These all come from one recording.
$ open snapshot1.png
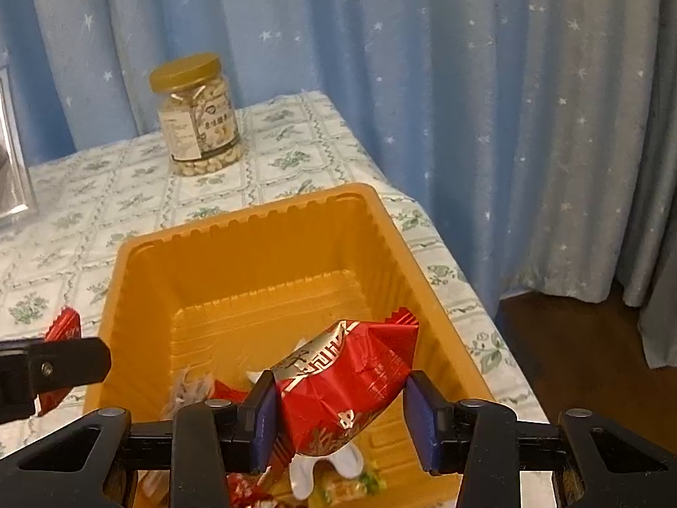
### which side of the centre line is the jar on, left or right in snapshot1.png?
Left

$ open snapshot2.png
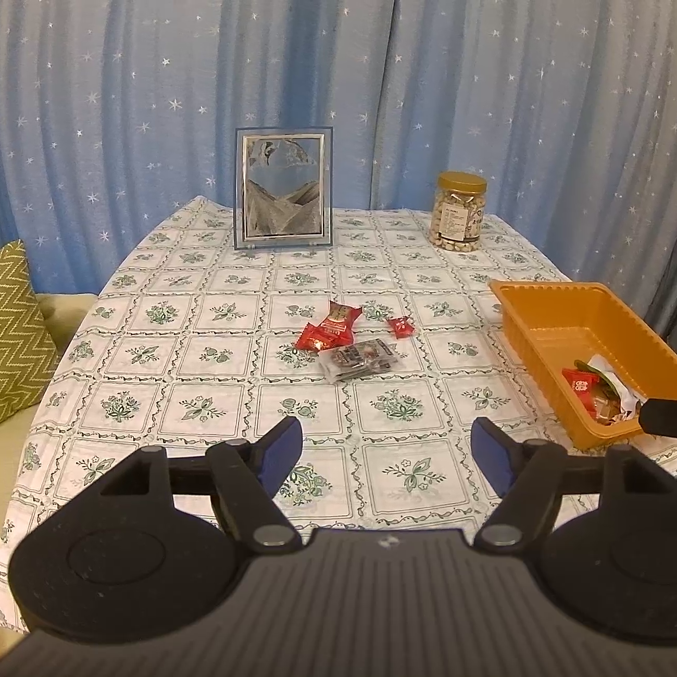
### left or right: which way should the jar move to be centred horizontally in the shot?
Left

